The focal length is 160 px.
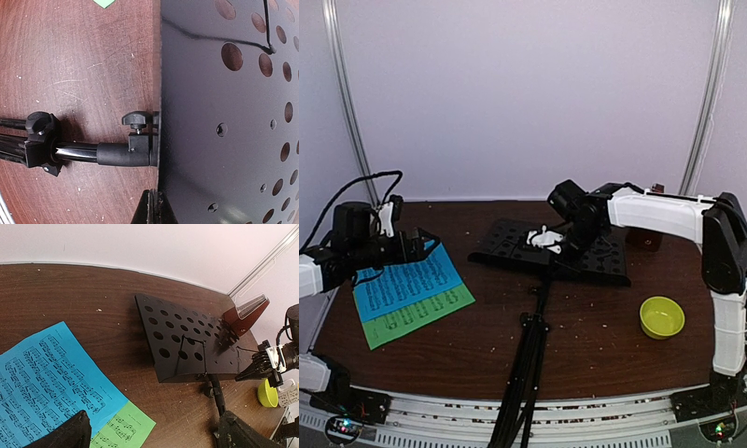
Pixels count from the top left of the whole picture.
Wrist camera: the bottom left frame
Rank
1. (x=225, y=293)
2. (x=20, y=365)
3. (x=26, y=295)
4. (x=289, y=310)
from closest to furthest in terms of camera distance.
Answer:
1. (x=20, y=365)
2. (x=289, y=310)
3. (x=26, y=295)
4. (x=225, y=293)

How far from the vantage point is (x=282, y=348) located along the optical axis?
0.252 metres

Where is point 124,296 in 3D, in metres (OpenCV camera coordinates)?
(-0.077, -0.115, 0.399)

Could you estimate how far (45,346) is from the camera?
0.782ft

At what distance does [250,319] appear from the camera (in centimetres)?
54.4

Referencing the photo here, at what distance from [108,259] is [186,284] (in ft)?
1.077

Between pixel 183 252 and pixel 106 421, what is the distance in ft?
1.836

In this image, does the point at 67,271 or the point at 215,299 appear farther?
the point at 215,299

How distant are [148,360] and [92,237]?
14.36 inches

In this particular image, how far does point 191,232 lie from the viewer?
0.430m

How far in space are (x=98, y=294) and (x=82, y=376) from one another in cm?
21.1

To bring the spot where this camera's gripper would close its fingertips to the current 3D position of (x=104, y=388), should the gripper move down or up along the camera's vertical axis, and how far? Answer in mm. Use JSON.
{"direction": "down", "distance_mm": 30}

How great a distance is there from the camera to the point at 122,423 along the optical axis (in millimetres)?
240

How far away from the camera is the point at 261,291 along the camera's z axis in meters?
0.707

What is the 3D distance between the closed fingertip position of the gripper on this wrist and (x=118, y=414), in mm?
181

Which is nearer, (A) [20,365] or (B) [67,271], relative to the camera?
(A) [20,365]

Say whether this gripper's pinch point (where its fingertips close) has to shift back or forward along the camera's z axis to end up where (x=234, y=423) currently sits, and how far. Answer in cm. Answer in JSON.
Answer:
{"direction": "back", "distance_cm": 1.9}

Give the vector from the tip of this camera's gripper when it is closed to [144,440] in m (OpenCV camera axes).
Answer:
(-0.017, 0.125, 0.147)

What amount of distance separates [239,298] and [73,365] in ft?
3.067

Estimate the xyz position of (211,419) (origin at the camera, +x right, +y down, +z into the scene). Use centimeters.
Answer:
(14.0, 19.1, 32.9)

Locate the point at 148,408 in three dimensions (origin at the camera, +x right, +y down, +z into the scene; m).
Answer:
(-0.009, 0.128, 0.278)

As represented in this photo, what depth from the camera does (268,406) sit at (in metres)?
0.423

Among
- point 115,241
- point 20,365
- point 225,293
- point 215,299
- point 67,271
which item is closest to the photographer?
point 20,365

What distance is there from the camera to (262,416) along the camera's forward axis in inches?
16.80

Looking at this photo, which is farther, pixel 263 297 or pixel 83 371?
pixel 263 297

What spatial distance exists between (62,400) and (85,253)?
0.396 meters

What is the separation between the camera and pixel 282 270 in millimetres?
587
